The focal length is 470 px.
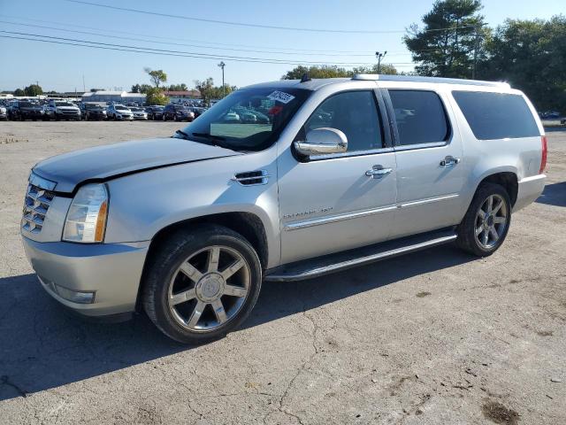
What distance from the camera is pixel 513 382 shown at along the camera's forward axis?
114 inches

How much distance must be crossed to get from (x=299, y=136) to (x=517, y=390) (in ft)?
7.32

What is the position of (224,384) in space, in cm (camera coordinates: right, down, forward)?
(-36, 104, 284)

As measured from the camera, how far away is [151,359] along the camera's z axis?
3.11 metres

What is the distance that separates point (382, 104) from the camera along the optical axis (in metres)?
4.13

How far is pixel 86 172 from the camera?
3.06m

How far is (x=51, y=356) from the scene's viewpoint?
307cm

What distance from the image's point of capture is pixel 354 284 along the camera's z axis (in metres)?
4.41

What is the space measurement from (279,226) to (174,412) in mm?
1455

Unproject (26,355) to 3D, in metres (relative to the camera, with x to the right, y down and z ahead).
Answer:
(-1.67, 0.93, 3.07)

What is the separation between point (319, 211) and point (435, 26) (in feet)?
204

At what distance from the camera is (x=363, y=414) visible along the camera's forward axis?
257 centimetres

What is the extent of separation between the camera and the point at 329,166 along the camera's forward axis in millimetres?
3684

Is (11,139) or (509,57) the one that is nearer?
(11,139)

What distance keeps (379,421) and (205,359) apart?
121 cm

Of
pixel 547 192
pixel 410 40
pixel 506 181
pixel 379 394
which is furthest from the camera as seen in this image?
pixel 410 40

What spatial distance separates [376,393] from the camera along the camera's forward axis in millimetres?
2768

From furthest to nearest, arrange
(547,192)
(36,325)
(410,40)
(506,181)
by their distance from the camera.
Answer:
(410,40) > (547,192) > (506,181) > (36,325)

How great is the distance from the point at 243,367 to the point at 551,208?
21.9ft

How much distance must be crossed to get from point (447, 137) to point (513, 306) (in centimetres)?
168

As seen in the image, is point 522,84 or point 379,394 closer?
point 379,394

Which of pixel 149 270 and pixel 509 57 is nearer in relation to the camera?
pixel 149 270

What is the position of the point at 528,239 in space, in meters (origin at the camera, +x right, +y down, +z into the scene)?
(3.11, 0.34, 5.94)
